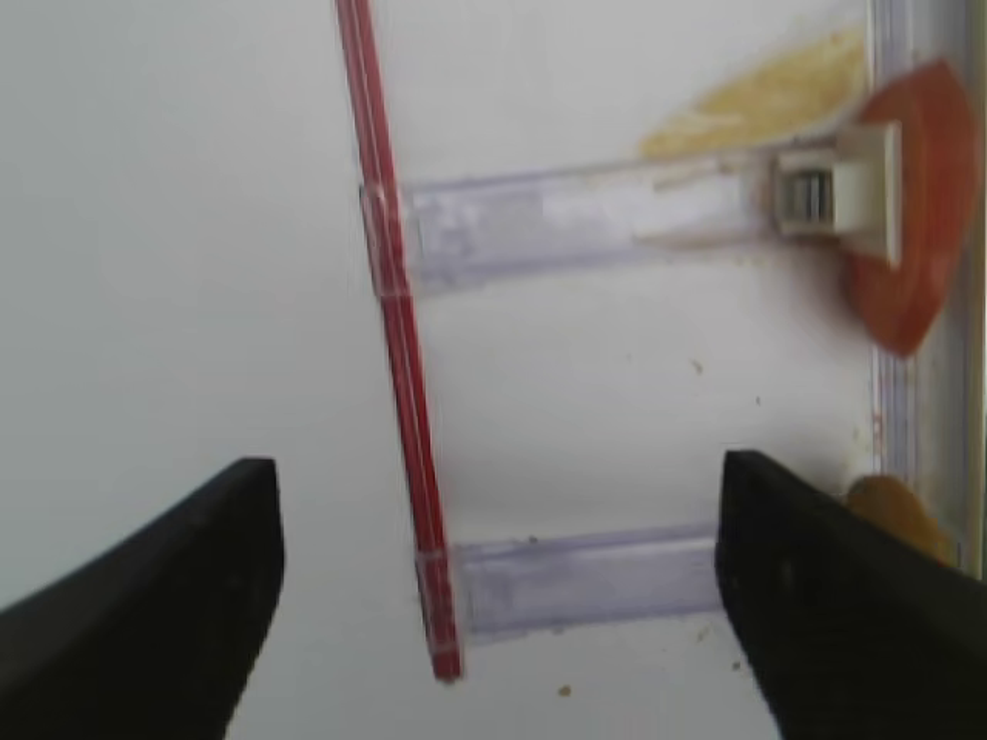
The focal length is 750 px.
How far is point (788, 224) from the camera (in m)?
0.237
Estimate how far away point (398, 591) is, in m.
0.282
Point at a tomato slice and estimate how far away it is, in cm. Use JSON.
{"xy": [899, 301], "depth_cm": 20.9}
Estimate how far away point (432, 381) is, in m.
0.265
